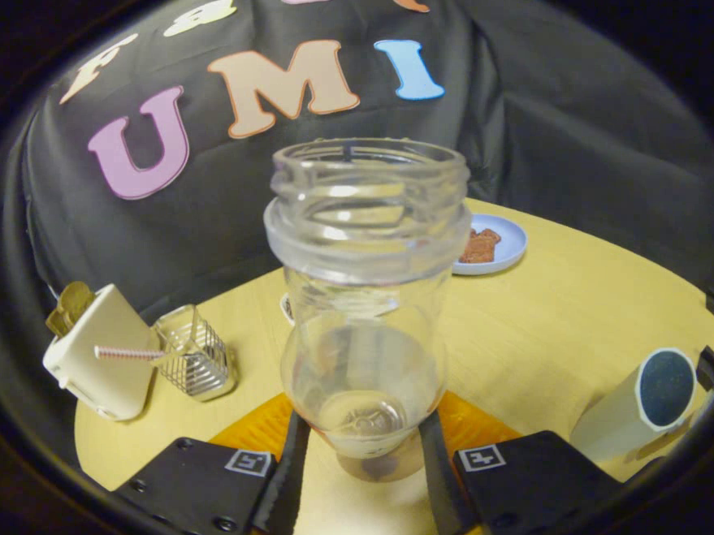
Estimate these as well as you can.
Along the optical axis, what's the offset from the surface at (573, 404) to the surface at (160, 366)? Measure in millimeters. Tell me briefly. Around 40 millimetres deeper.
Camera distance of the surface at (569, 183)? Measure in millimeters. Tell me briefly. Approximately 679 millimetres.
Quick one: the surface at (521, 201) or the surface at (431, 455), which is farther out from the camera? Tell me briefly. It's the surface at (521, 201).
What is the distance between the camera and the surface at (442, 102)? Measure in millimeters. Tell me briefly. About 642 millimetres.
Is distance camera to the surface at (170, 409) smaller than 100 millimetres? No
